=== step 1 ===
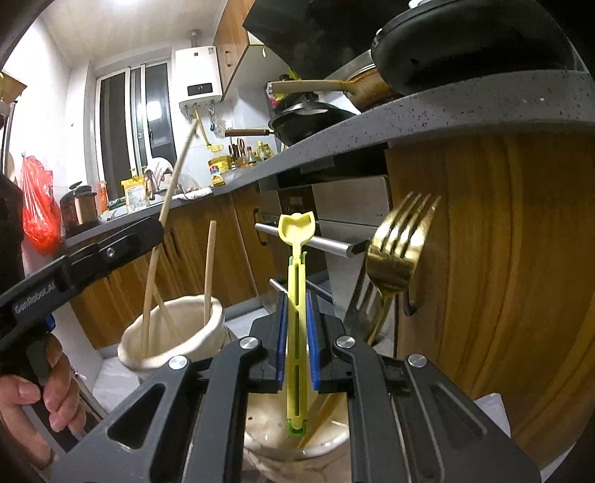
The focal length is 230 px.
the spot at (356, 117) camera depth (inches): 10
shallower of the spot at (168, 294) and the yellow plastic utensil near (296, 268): yellow plastic utensil near (296, 268)
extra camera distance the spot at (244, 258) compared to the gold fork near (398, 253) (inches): 48
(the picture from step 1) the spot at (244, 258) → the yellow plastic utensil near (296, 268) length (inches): 48
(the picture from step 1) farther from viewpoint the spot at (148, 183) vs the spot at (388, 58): spot at (148, 183)
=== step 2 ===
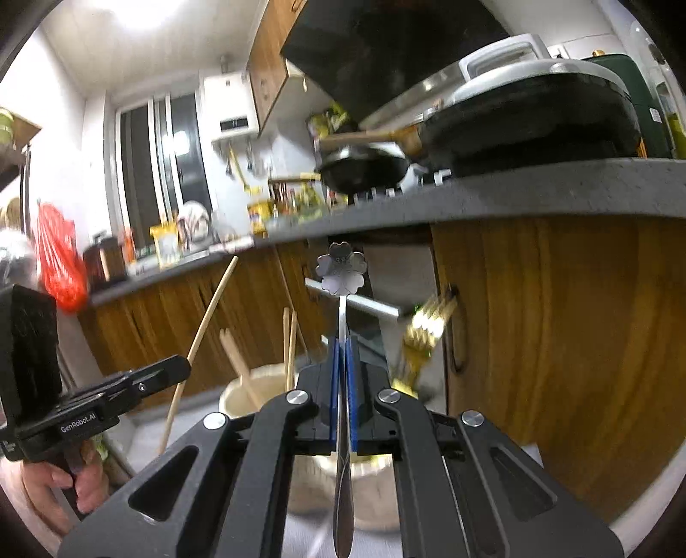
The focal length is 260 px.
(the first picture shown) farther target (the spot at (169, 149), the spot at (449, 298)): spot at (169, 149)
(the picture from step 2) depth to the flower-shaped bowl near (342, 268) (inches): 6
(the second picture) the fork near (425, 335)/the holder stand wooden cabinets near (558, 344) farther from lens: holder stand wooden cabinets
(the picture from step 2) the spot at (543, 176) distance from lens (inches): 6
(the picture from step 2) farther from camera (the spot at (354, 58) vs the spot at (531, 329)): spot at (354, 58)
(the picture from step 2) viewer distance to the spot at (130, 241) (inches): 57
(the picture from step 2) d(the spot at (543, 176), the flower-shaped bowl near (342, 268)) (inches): 8
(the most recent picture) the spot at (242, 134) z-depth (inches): 60
